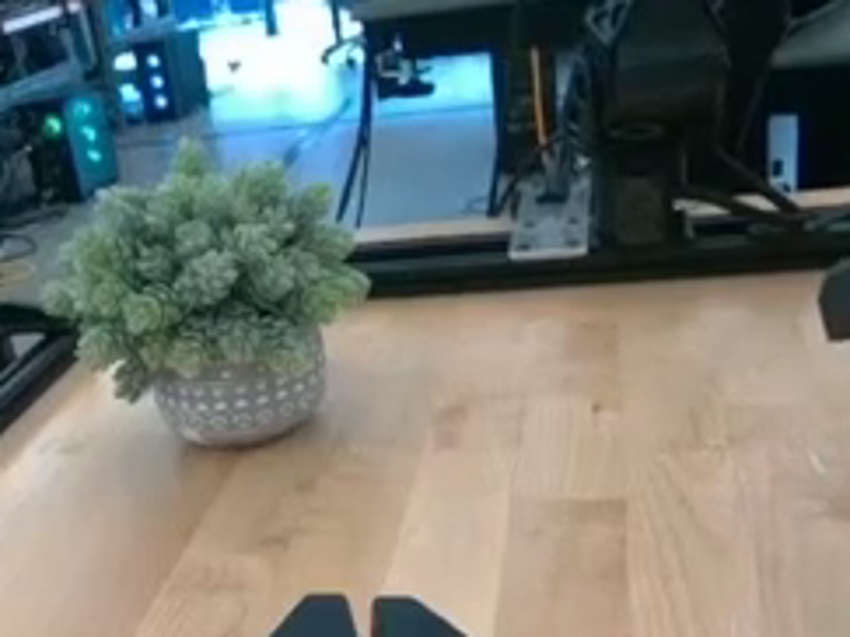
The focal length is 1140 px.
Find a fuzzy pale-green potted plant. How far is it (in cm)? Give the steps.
Position in the image: (204, 285)
Edge pixels: (85, 228), (319, 345)
Size in pixels = sqrt((319 - 85)^2 + (345 - 228)^2) = 262 px
Real size: about 12.8 cm
Depth = focal length * real size / size in pixels = 1140 * 12.8 / 262 = 55.7 cm
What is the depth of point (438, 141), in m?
3.757
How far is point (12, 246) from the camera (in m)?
4.527
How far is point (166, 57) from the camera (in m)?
4.976
